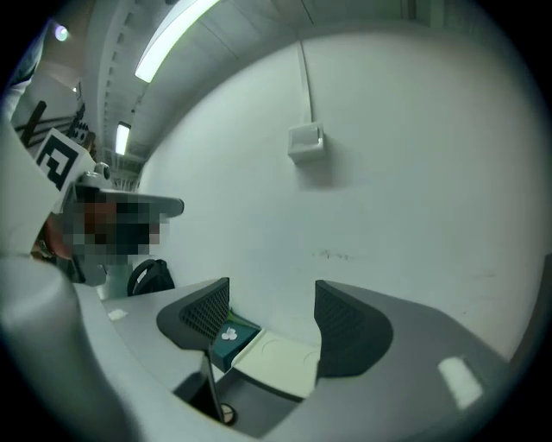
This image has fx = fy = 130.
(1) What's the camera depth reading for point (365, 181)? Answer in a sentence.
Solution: The depth of point (365, 181) is 24.1 centimetres.
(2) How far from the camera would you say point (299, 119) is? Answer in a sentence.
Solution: By my estimate, point (299, 119) is 32.9 centimetres from the camera.
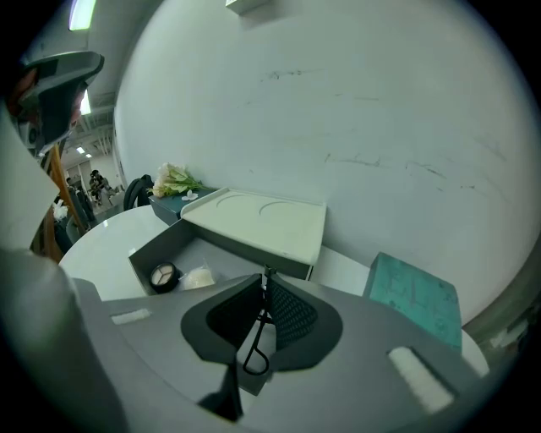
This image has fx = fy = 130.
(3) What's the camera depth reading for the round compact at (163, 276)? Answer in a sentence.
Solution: The depth of the round compact at (163, 276) is 15.2 centimetres.
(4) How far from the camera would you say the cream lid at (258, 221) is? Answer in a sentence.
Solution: By my estimate, the cream lid at (258, 221) is 19.9 centimetres from the camera.
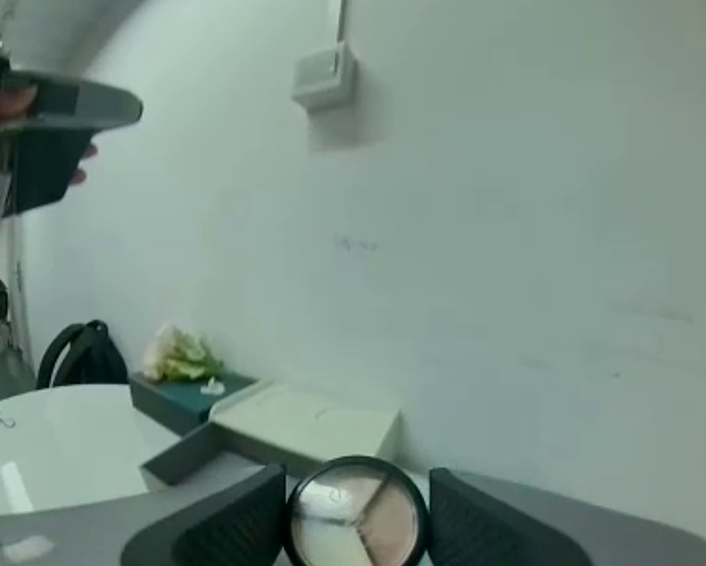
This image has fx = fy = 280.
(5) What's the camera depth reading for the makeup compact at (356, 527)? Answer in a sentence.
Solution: The depth of the makeup compact at (356, 527) is 7.2 centimetres.
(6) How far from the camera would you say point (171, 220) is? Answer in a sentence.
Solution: By my estimate, point (171, 220) is 60.5 centimetres from the camera.
